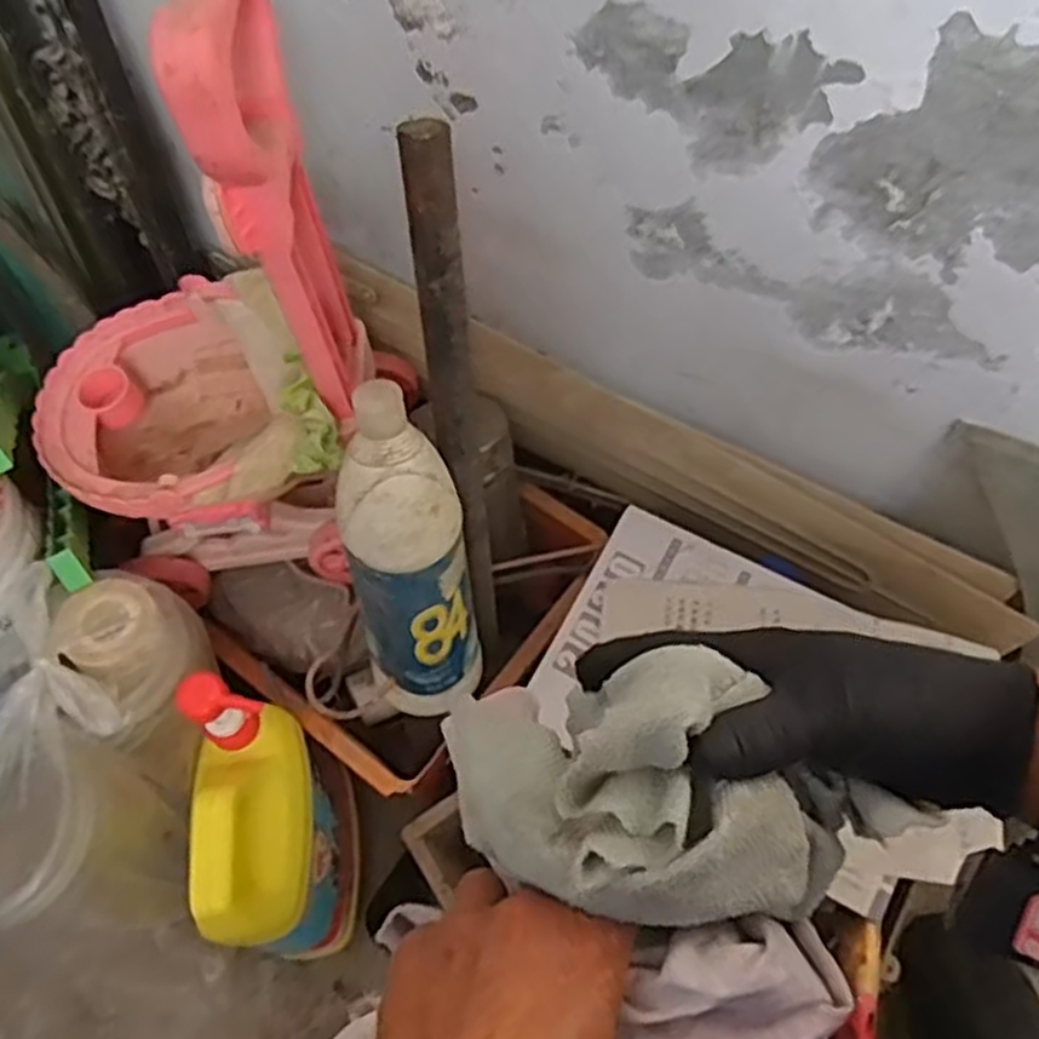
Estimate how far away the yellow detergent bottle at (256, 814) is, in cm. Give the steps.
Edge pixels: (263, 701), (279, 956)
Actual span ~ 16.8 cm
Span in the image = sqrt((279 - 263)**2 + (956 - 701)**2) = 256 px
Focal length ~ 930 px
Distance = focal length * actual span / span in the image = 930 * 16.8 / 256 = 61.0 cm
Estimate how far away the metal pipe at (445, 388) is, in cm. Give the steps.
Edge pixels: (420, 116), (490, 656)
Actual span ~ 32.0 cm
Span in the image = sqrt((490 - 420)**2 + (656 - 116)**2) = 545 px
Distance = focal length * actual span / span in the image = 930 * 32.0 / 545 = 54.6 cm
